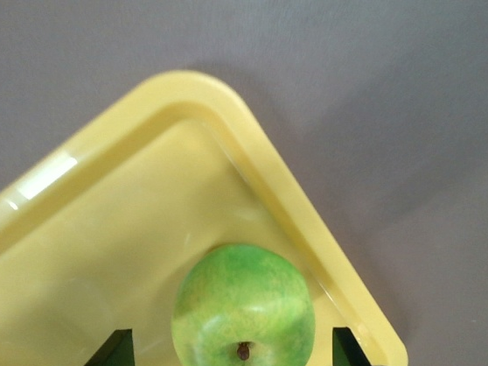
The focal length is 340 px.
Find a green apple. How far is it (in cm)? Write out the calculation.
Position in the image: (242, 317)
Opposite edges: (171, 321), (314, 321)
Apparent size = 314 - 171 = 143 px
Actual size: about 7.4 cm
Depth = focal length * actual size / apparent size = 340 * 7.4 / 143 = 17.6 cm
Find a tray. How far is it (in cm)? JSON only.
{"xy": [87, 245], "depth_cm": 20.9}
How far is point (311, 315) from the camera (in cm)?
17.8
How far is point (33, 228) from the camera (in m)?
0.200
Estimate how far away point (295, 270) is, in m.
0.189
